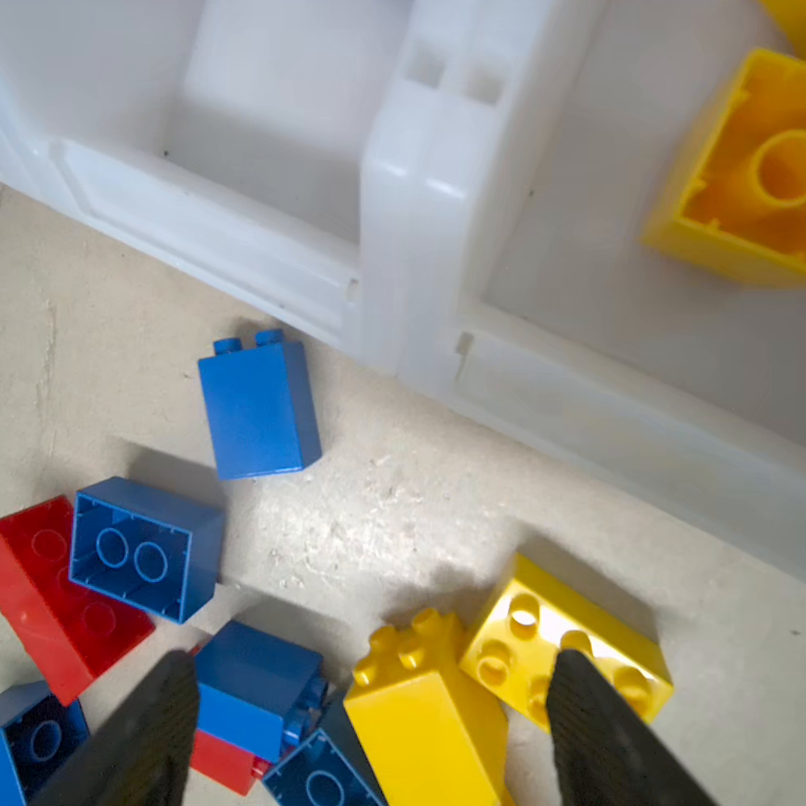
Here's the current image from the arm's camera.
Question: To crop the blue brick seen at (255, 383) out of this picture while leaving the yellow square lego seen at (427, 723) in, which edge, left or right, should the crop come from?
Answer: left

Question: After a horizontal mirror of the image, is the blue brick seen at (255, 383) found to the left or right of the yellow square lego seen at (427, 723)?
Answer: right

